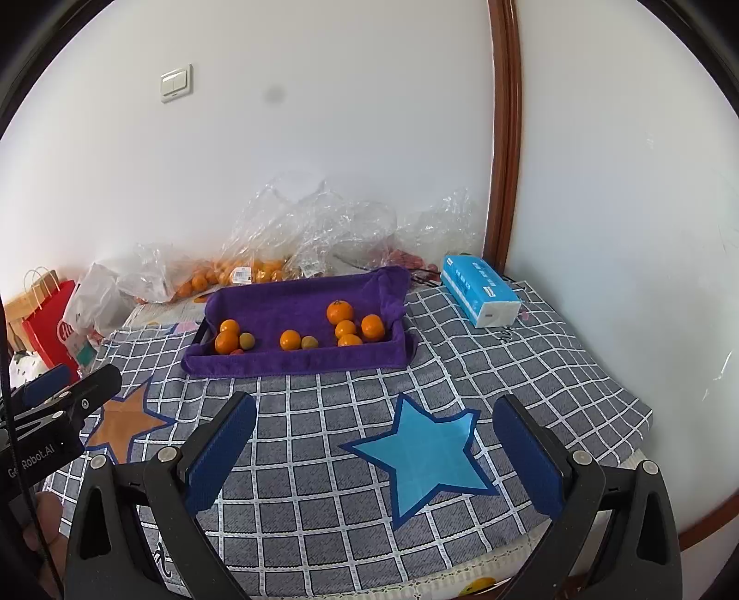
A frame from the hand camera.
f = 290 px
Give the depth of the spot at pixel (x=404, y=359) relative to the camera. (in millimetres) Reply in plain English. Maybe 389 millimeters.
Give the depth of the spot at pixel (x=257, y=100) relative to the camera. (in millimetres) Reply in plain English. Maybe 452 millimeters.
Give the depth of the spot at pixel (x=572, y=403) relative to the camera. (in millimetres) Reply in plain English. Maybe 306 millimeters.
